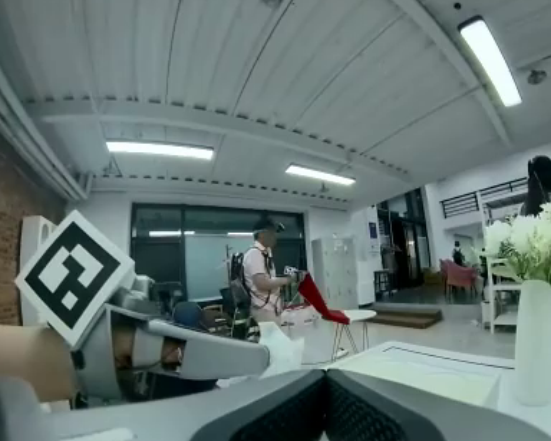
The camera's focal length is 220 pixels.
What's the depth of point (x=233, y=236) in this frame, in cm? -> 427.3 cm
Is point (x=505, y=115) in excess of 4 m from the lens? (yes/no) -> no
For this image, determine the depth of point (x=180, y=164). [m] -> 3.310 m
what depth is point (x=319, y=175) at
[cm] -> 306.4 cm
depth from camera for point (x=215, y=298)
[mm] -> 3800 mm
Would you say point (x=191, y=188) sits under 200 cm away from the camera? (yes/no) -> no
